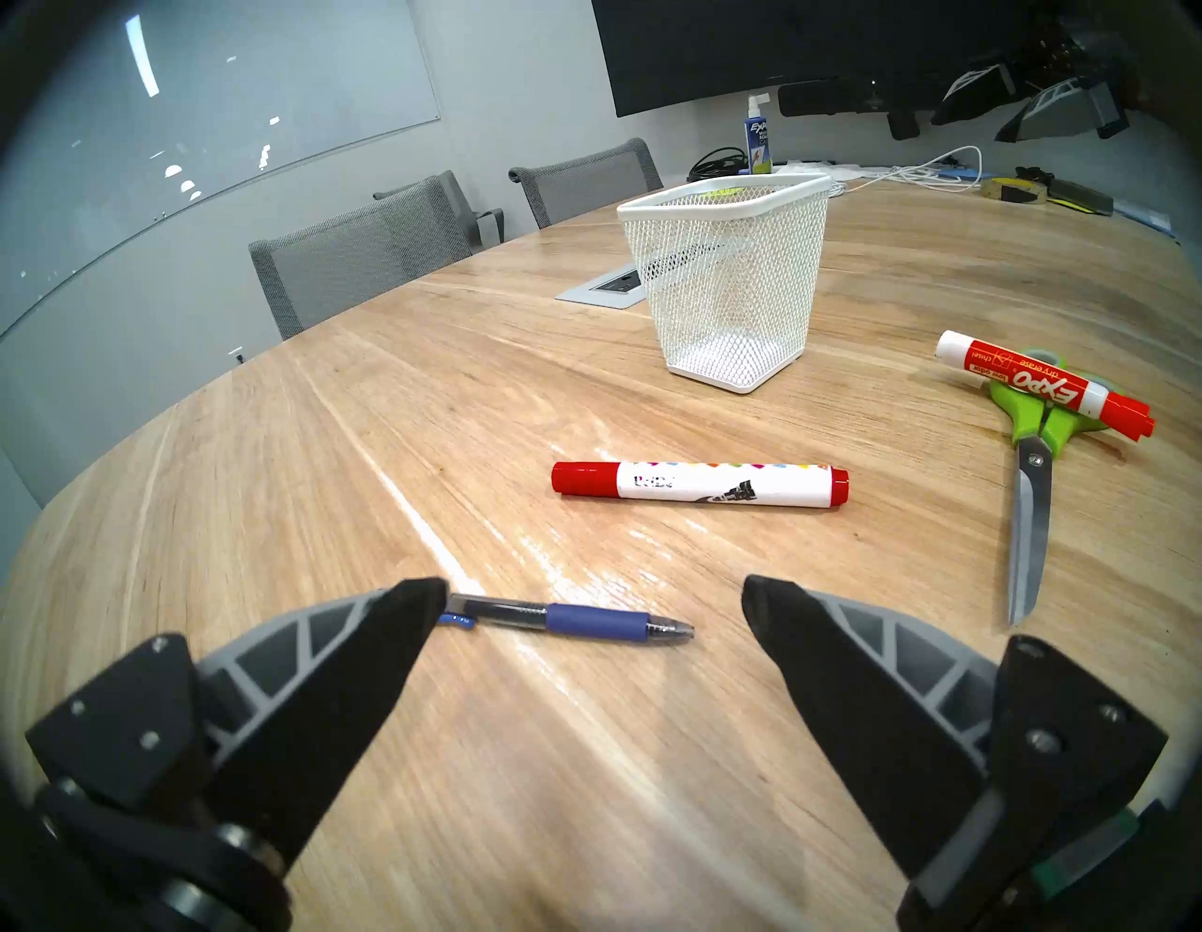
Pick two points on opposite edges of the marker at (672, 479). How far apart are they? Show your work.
Real size ~ 13.5 cm
Edge pixels: (552, 474), (848, 487)
Size in the image = sqrt((848 - 552)**2 + (487 - 474)**2) = 296 px
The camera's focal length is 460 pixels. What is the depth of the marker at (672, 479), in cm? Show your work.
Depth = focal length * real size / size in the image = 460 * 13.5 / 296 = 21.0 cm
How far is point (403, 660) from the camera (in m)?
0.093
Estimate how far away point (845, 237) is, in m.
0.498
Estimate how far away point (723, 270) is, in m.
0.232
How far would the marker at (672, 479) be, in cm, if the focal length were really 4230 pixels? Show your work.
Depth = focal length * real size / size in the image = 4230 * 13.5 / 296 = 192.9 cm
